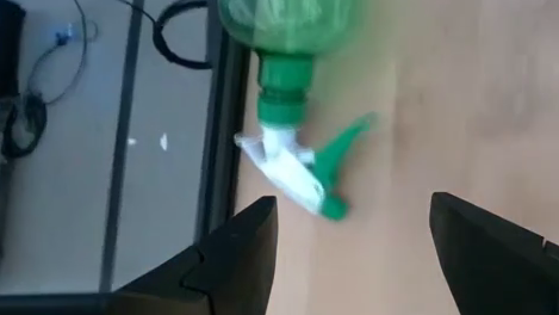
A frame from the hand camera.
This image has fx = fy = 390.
point-to-point distance the spot at (250, 92)–the spot at (19, 116) (centimeters)	202.1
lens-to-spot at (35, 218) distance (centimeters)	181.5
lens-to-spot at (253, 84) distance (centimeters)	27.7
proximity winner the spot at (19, 116) vs the spot at (428, 197)	spot at (428, 197)
the spot at (130, 252) distance from viewpoint (centimeters)	152.1
further back: the spot at (418, 241) or the spot at (250, 92)	spot at (250, 92)
line length the spot at (418, 241) to the spot at (130, 252) (centimeters)	147.8
